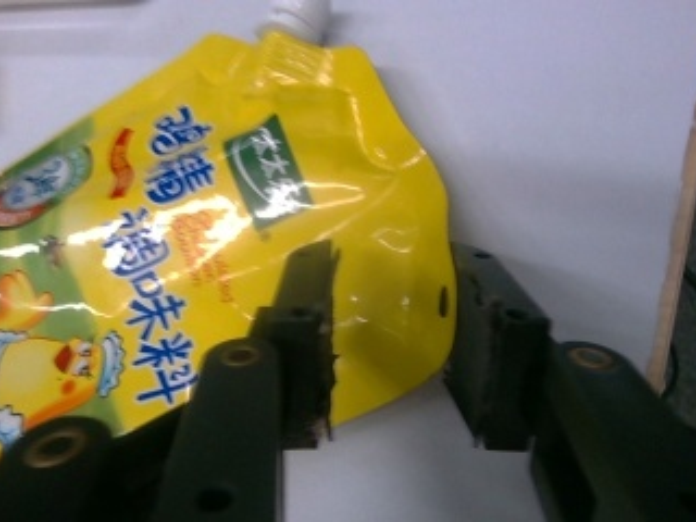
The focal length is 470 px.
### In terms of distance to the camera, which is greater: the point at (151, 442) or the yellow spouted pouch at (153, 238)? Answer in JSON.
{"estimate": "yellow spouted pouch at (153, 238)"}

### Tell me which of the point at (318, 242) and the point at (196, 216) sits nearer to the lens. Answer in JSON.
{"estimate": "point at (318, 242)"}

### Say how far the point at (649, 162) is from the point at (634, 483). (in millimetres) Answer in JSON.
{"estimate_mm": 99}

### Tell me how far into the scene the point at (588, 264) sits, measured from the camera. (in millimetres) Answer in JSON.
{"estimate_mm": 119}

